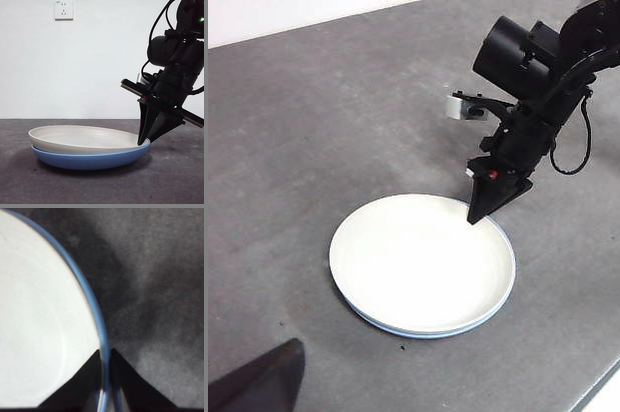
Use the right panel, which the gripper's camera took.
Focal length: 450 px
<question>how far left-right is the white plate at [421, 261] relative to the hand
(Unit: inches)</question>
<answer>Left 2.4 inches</answer>
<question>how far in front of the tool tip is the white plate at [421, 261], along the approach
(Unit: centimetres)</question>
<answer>38.0 centimetres</answer>
